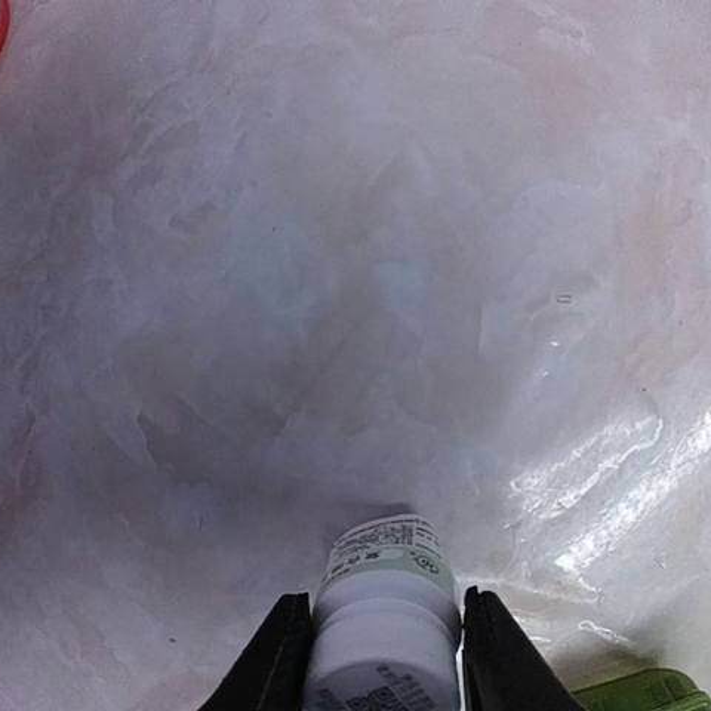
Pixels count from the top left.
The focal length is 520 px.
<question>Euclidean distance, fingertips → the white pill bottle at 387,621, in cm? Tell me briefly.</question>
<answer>The white pill bottle at 387,621 sits 2.0 cm from the gripper's fingertips.</answer>
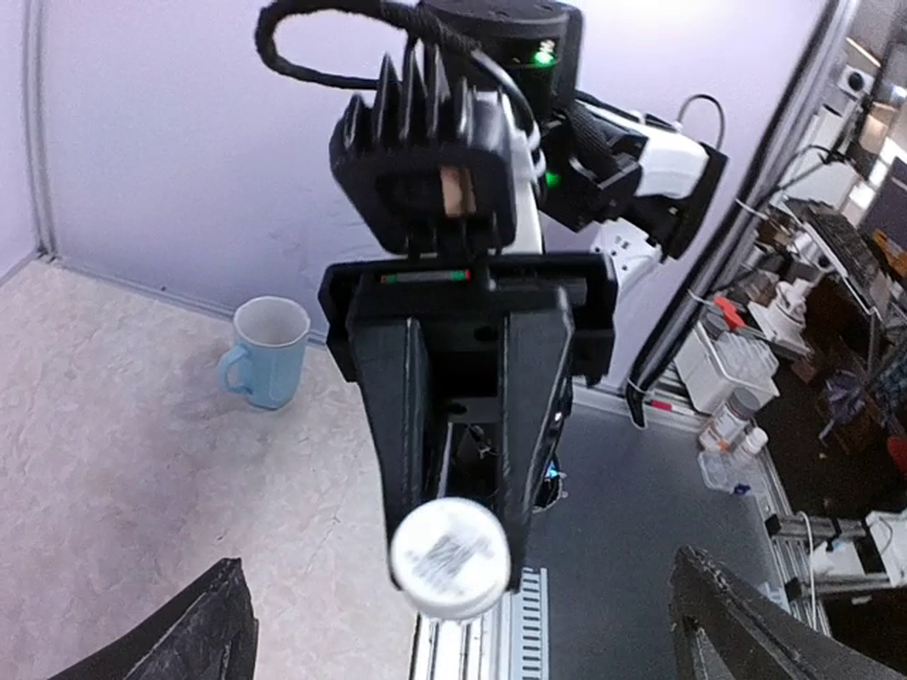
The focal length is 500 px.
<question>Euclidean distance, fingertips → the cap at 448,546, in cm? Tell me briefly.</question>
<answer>The cap at 448,546 sits 1.2 cm from the gripper's fingertips.</answer>
